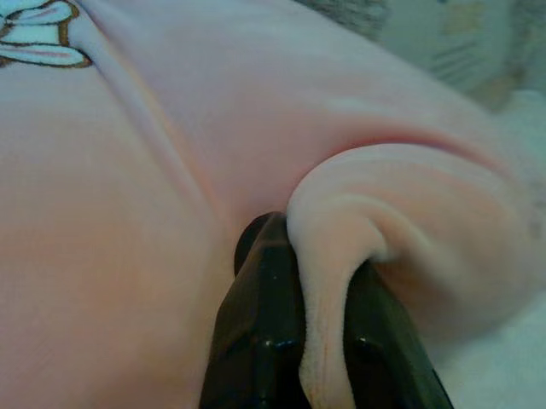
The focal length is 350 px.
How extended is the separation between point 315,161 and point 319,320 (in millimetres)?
55

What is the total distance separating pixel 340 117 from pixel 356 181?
0.112ft

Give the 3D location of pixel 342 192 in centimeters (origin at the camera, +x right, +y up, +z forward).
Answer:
(1.5, 0.2, 7.6)

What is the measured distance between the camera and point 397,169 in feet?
0.281

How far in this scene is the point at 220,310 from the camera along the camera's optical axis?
6.7 cm

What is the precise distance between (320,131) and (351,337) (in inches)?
2.60

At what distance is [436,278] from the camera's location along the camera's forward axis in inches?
3.10

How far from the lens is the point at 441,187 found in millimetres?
86

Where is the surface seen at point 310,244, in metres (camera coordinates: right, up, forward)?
(0.007, -0.008, 0.066)

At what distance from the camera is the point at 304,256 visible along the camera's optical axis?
0.065 m

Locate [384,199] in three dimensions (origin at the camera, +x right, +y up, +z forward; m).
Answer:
(0.025, 0.001, 0.078)

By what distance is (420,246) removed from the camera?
3.07 inches

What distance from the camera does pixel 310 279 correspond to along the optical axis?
62mm

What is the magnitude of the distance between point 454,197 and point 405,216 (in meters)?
0.016

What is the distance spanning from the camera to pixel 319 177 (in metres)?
0.082

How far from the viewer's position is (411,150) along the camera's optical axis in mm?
91

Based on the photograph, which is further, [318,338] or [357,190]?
[357,190]

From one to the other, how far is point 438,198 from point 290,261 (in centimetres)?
4.5

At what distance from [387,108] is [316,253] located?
6.1 cm
